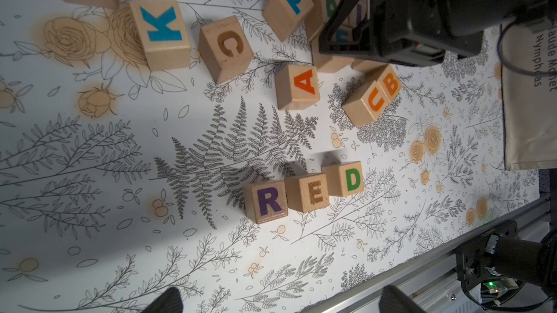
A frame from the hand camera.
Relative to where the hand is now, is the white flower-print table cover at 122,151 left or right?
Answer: left
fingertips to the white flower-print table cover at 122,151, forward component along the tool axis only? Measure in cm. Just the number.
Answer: 8.1
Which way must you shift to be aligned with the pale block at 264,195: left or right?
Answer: left
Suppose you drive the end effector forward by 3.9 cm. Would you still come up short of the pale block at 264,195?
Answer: yep
